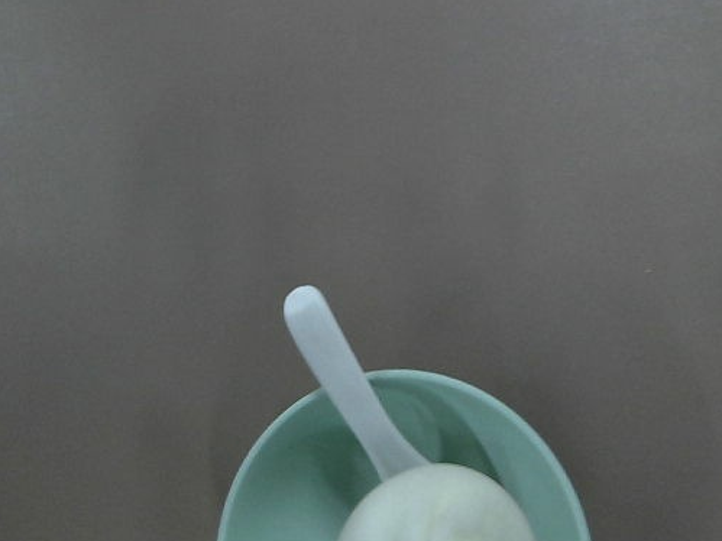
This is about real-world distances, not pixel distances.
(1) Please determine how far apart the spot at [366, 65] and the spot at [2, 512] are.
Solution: ~28.6 centimeters
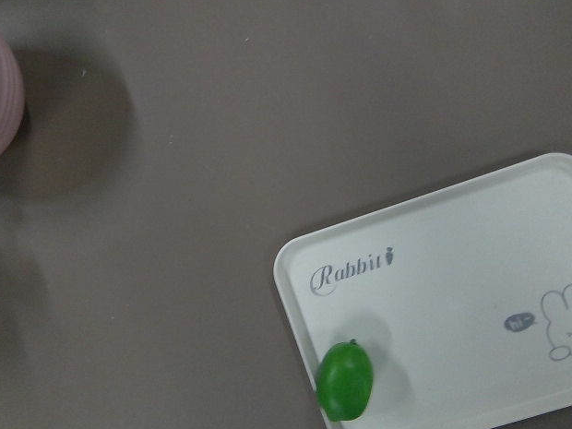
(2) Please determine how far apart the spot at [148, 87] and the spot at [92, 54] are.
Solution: ~7.4 centimeters
